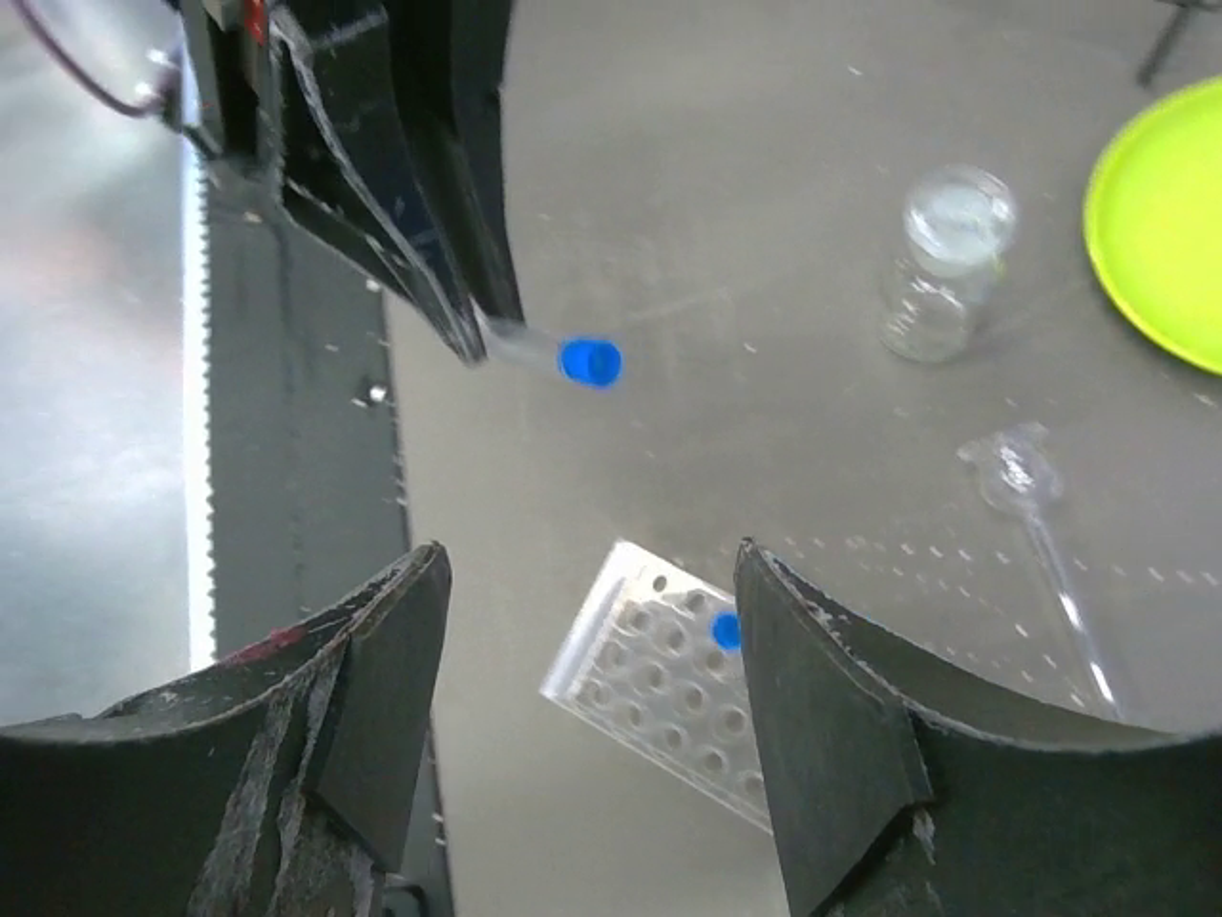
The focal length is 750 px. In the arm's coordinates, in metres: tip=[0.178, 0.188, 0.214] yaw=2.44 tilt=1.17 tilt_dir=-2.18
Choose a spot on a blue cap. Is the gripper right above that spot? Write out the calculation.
Blue cap: at (592, 362)
Going straight down, the gripper lands at: (686, 633)
Error right in the picture ≈ -0.010 m
Error up in the picture ≈ 0.063 m
Picture right, in the arm's axes = (cos(yaw), sin(yaw)) = (cos(2.44), sin(2.44)) = (-0.764, 0.645)
Picture up, in the arm's axes = (-sin(yaw), cos(yaw)) = (-0.645, -0.764)
Move = error right × picture right + error up × picture up = -0.010 × (-0.764, 0.645) + 0.063 × (-0.645, -0.764) = (-0.033, -0.055) m
Target = tip + move = (0.178, 0.188) + (-0.033, -0.055) = (0.145, 0.133) m
Length of the move = √((-0.033)² + (-0.055)²) = 0.064 m
Lined up (within 0.02 m)? 0.064 ≥ 0.02, so no
